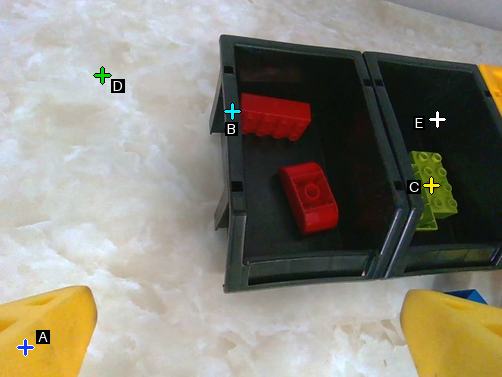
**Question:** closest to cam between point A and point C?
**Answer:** point A

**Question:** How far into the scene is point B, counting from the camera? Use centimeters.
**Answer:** 20

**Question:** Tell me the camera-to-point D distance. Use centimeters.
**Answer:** 29

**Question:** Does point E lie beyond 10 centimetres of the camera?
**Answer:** yes

